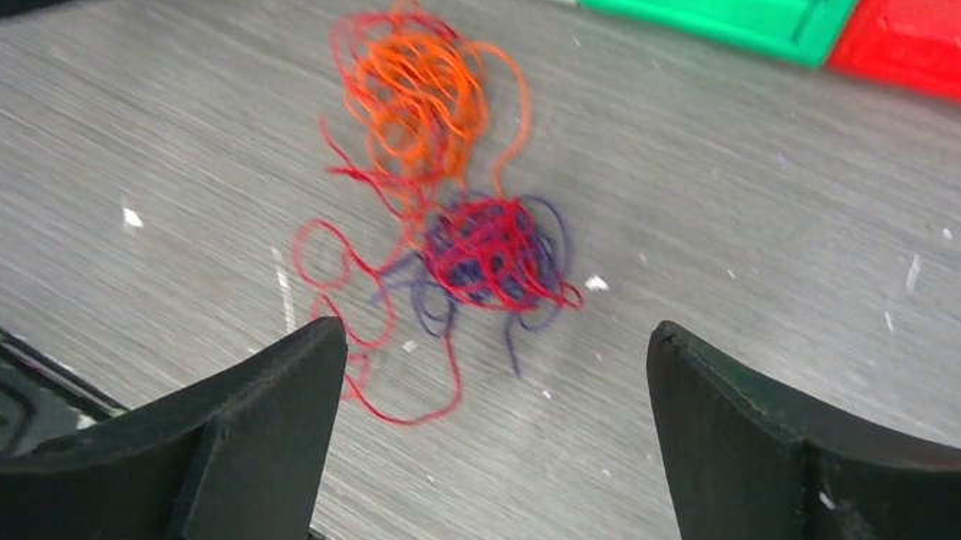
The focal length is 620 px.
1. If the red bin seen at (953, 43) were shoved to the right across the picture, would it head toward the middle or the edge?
the edge
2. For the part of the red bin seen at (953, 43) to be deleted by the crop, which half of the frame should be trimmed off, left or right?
right
